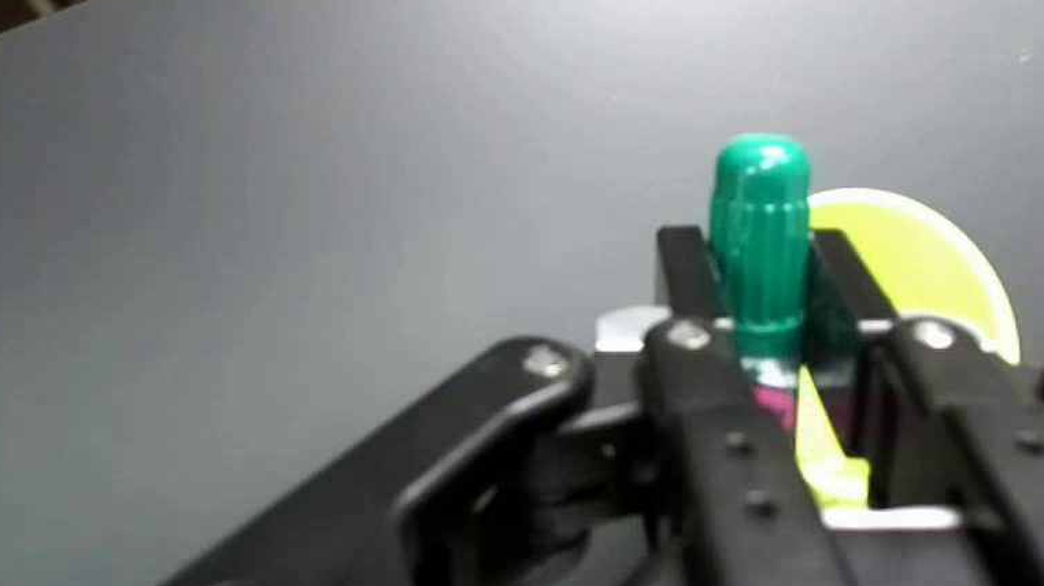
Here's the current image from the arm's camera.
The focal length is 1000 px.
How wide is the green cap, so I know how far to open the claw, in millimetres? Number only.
16
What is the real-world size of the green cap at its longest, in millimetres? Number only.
36
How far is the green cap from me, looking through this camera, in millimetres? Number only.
160
